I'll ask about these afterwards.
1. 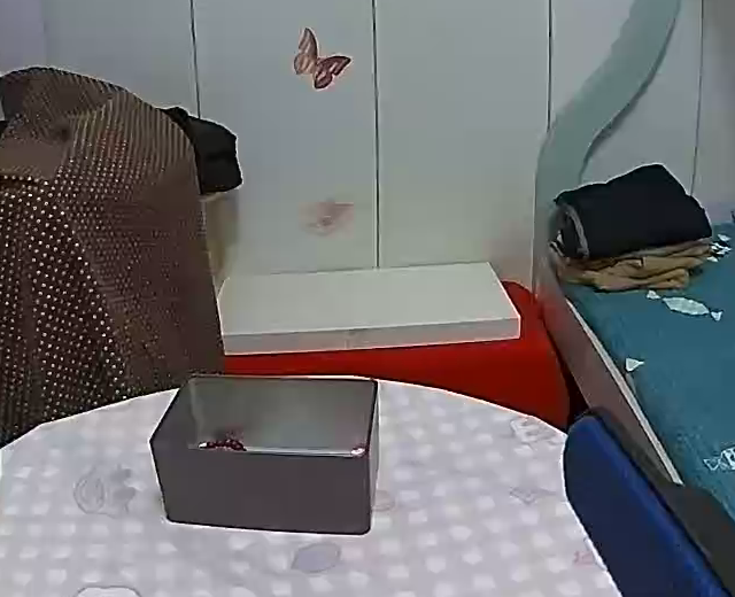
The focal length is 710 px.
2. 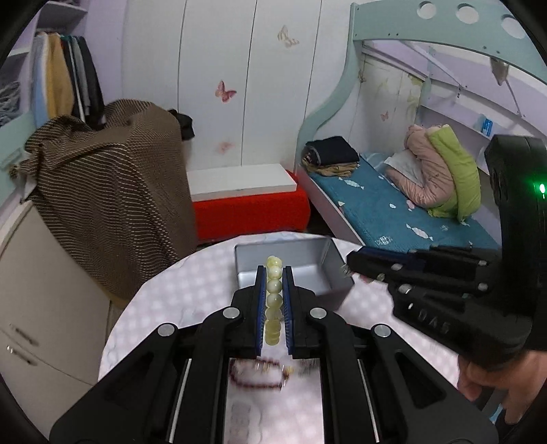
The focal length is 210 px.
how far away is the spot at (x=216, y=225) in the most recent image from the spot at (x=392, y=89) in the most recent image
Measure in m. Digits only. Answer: 1.65
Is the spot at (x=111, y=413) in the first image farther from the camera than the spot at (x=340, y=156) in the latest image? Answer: Nope
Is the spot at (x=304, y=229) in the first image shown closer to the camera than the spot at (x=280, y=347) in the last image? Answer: Nope
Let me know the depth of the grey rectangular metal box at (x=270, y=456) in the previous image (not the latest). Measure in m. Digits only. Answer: 0.45
